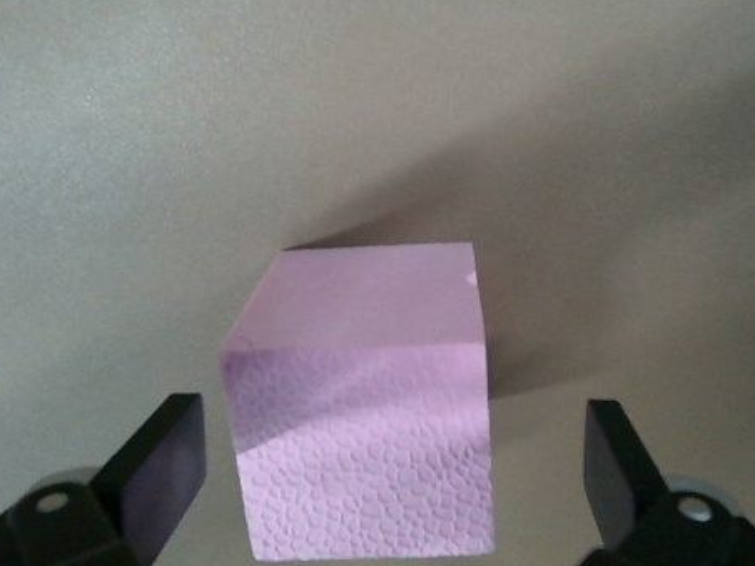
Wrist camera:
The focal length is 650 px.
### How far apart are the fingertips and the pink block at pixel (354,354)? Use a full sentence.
Right now, the pink block at pixel (354,354) is 36 mm from the gripper tips.

